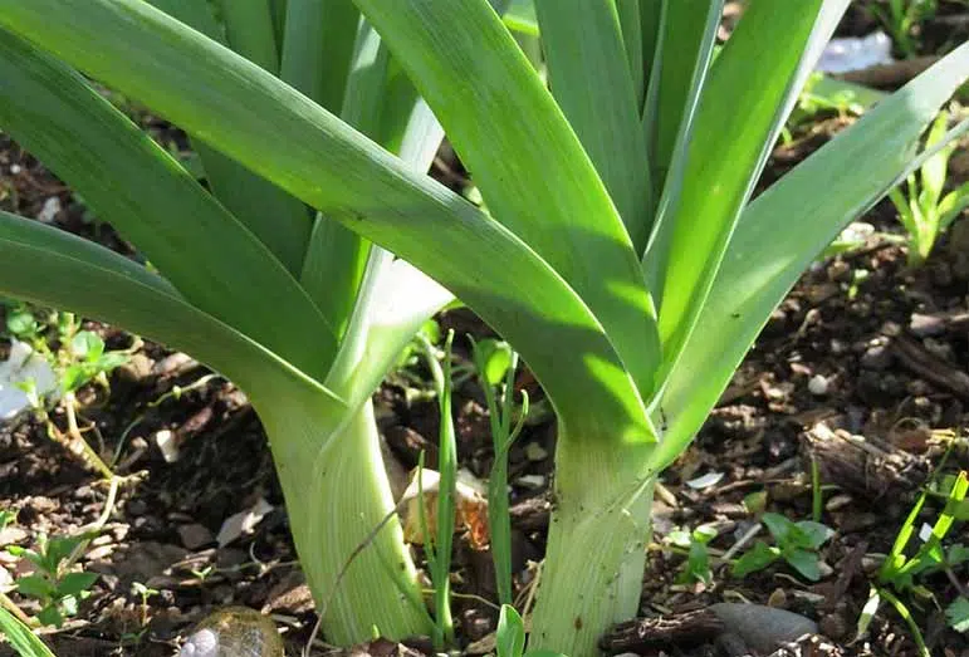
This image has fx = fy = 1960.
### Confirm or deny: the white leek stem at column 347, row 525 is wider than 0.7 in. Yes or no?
Yes

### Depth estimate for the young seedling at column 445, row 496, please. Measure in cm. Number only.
68.6

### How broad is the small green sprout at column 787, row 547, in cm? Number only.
2.6

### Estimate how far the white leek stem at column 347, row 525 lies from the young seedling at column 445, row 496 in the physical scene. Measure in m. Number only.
0.038

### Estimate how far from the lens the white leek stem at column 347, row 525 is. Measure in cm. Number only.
69.6

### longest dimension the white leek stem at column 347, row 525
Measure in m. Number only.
0.085

